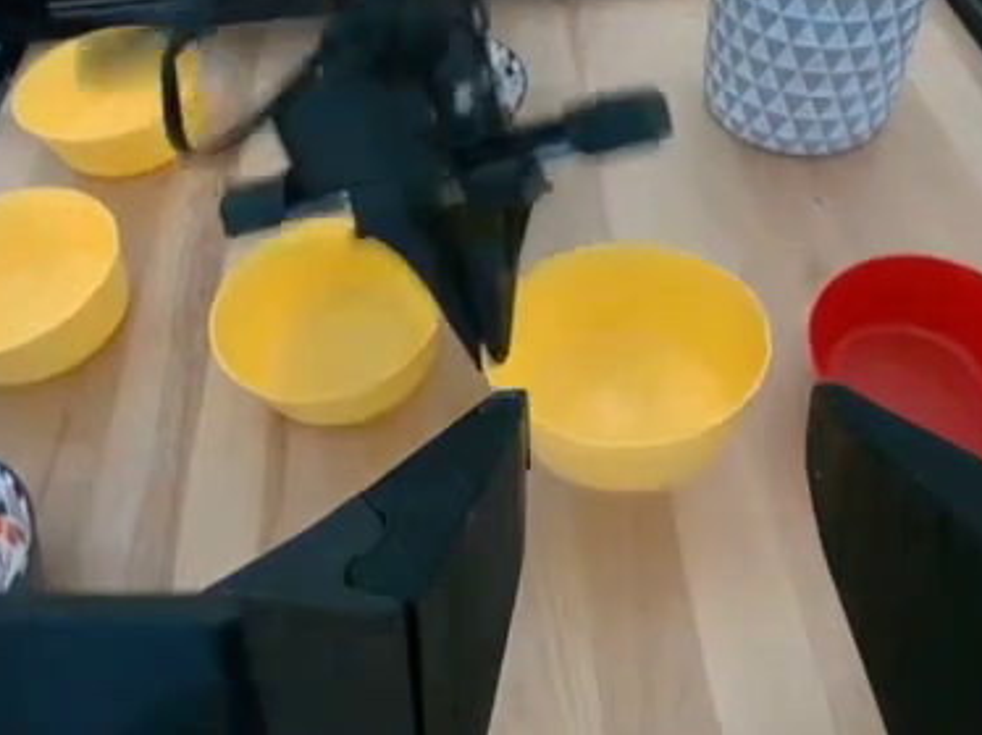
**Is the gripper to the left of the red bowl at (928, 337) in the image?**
yes

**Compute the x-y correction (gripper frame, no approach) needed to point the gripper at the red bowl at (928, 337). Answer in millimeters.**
It's 177 millimeters to the right and 137 millimeters down in the gripper's frame.

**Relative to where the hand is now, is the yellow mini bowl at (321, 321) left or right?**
Going by the photo, left.

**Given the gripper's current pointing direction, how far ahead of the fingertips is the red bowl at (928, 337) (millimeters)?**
Around 323 millimeters to go.

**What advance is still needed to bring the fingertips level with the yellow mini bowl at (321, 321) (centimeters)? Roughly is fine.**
Estimated 34 centimeters.

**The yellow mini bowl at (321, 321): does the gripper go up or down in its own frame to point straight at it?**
Shift down.

